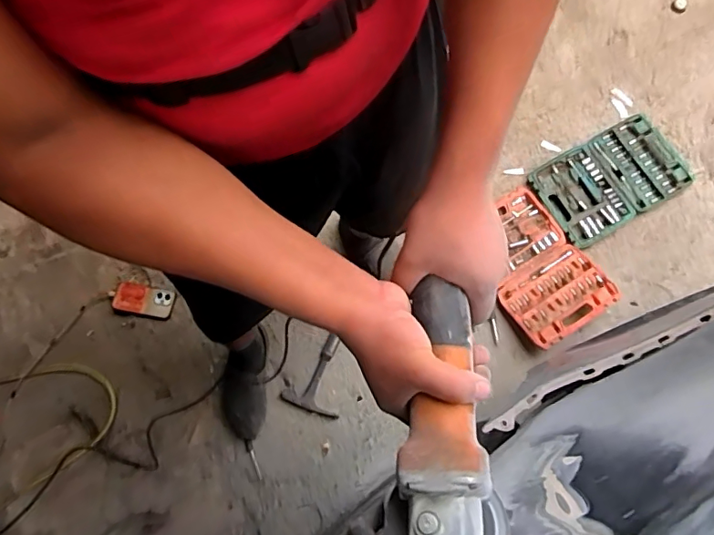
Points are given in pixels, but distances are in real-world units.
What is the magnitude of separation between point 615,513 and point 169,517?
111.3 cm

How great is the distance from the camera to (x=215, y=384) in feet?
4.362

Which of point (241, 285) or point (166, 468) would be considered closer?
point (241, 285)

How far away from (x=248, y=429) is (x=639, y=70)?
1470mm

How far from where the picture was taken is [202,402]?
1315mm

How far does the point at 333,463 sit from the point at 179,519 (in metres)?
0.379

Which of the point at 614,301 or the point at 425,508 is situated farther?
the point at 614,301

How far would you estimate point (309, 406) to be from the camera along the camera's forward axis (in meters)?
1.266

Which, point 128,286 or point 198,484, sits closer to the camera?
point 198,484

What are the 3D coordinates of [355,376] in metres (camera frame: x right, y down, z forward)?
(-0.001, 0.278, 1.278)

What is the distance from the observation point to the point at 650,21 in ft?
4.826

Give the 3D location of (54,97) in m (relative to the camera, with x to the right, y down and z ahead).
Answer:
(-0.183, -0.103, 0.325)

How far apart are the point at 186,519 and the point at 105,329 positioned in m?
0.532

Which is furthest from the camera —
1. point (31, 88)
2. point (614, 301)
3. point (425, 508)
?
point (614, 301)

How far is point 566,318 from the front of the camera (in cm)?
122.1

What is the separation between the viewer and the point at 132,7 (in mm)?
283

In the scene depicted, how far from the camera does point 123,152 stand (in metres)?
0.352

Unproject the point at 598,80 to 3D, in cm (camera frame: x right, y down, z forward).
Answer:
(71.4, -54.9, 145.6)

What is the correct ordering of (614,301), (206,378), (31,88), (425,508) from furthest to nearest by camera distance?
(206,378), (614,301), (425,508), (31,88)

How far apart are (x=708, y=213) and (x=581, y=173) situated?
36.4 centimetres

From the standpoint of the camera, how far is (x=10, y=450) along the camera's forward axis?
1.279 m

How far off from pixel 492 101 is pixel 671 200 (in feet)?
3.880

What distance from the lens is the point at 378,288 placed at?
1.369 feet
